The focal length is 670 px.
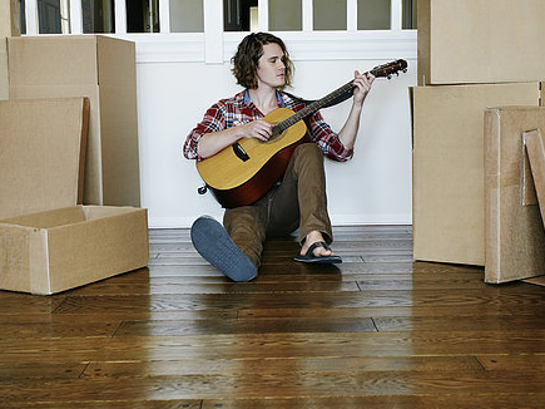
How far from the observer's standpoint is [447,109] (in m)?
1.95

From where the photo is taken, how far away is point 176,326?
56.4 inches

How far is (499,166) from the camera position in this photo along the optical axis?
1712 mm

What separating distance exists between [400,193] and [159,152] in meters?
0.99

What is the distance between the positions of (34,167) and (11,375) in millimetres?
1157

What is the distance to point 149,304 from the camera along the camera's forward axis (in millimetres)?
1616

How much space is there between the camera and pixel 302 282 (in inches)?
70.7

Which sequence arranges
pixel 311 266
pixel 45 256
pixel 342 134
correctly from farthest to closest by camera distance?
pixel 342 134
pixel 311 266
pixel 45 256

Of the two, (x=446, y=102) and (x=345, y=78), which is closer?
(x=446, y=102)

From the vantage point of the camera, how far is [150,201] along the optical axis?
276 cm

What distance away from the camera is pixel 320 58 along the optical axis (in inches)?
106

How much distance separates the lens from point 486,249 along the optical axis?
1.75 m

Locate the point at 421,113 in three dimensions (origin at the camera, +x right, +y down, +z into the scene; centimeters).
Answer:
(44, -27, 200)

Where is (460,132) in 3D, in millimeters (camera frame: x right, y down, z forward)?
(542, -208, 1930)

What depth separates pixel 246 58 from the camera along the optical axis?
95.4 inches

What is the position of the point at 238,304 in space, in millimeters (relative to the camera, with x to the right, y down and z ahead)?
(-80, 236, 1598)

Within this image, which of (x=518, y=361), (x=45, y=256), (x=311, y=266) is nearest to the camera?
(x=518, y=361)

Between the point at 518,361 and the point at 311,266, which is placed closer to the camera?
the point at 518,361

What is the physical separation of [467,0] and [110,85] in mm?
1246

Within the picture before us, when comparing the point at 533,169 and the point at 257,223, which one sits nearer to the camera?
the point at 533,169

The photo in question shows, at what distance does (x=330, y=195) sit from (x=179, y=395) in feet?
5.76

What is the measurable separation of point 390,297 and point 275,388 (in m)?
0.62

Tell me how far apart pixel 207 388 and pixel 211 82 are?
1804 millimetres
